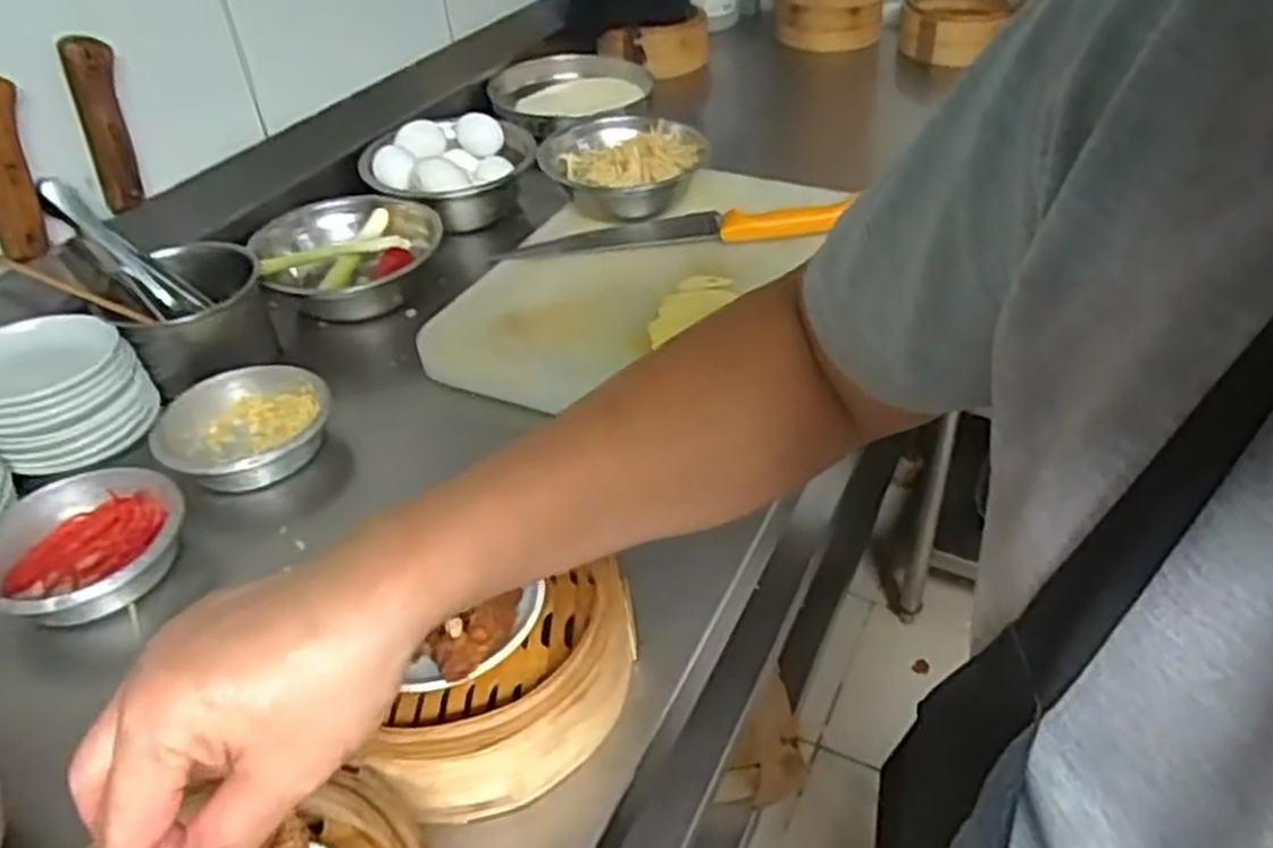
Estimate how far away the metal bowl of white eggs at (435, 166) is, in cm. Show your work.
Opposite edges: (358, 160), (535, 160)
Real span: about 18.5 cm
Apparent span = 535 - 358 = 177 px
Focal length: about 890 px
Distance = focal length * real span / apparent span = 890 * 18.5 / 177 = 93.0 cm
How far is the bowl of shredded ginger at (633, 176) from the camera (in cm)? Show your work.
Opposite edges: (540, 169), (707, 147)
Real span: about 17.2 cm
Apparent span = sqrt((707 - 540)^2 + (169 - 147)^2) = 168 px
Distance = focal length * real span / apparent span = 890 * 17.2 / 168 = 91.1 cm
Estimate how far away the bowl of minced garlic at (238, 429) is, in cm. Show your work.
Opposite edges: (150, 452), (330, 407)
Real span: about 13.8 cm
Apparent span = sqrt((330 - 150)^2 + (452 - 407)^2) = 186 px
Distance = focal length * real span / apparent span = 890 * 13.8 / 186 = 66.0 cm
